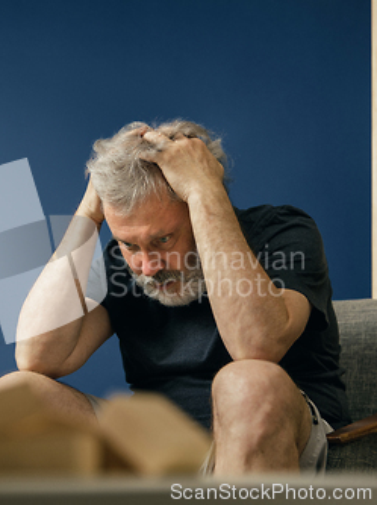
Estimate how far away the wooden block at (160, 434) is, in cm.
36.3
